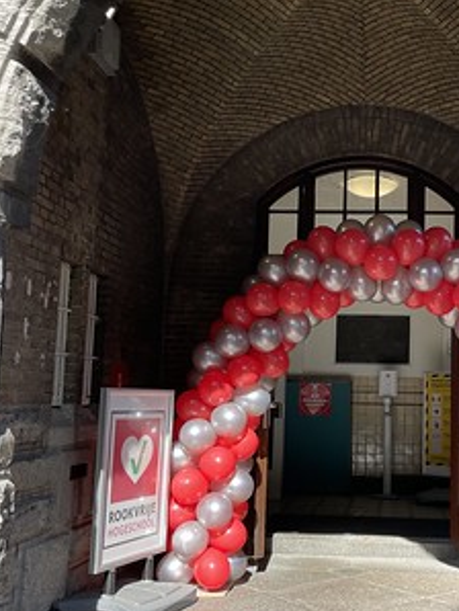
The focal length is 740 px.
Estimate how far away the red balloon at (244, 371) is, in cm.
555.1
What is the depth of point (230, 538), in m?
5.309
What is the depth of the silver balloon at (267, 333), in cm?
558.6
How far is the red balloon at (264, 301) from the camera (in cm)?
560.2
